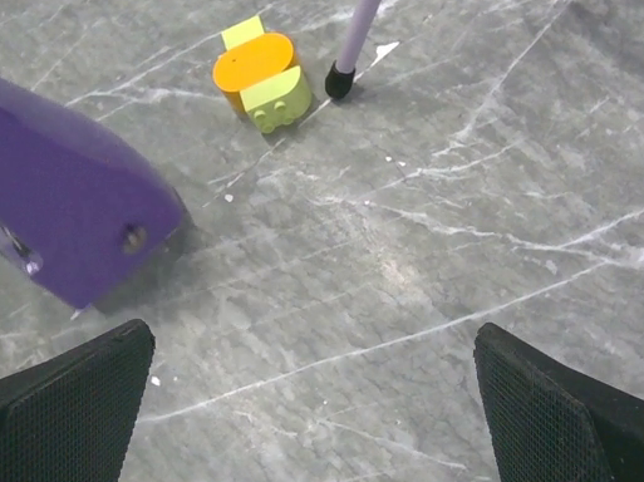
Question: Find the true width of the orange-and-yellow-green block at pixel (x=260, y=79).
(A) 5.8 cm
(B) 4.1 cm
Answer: (A) 5.8 cm

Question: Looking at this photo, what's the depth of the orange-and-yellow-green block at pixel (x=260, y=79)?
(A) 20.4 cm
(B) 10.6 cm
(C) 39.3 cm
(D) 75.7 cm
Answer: (C) 39.3 cm

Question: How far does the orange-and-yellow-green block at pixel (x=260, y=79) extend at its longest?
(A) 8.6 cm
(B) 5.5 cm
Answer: (A) 8.6 cm

